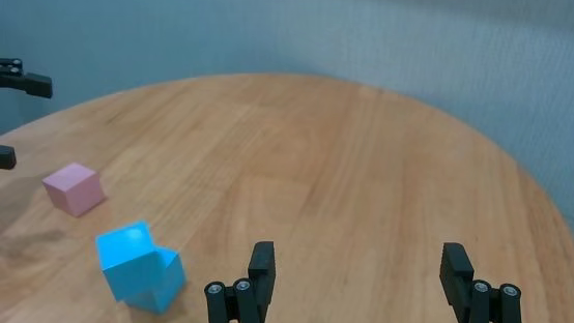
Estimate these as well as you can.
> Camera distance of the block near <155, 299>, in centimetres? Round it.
Approximately 27 cm.
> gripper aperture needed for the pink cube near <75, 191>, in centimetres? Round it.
Just about 4 cm.
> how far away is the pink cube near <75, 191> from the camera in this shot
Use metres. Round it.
Roughly 0.34 m from the viewpoint.
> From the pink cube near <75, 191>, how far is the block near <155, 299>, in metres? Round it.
About 0.14 m.
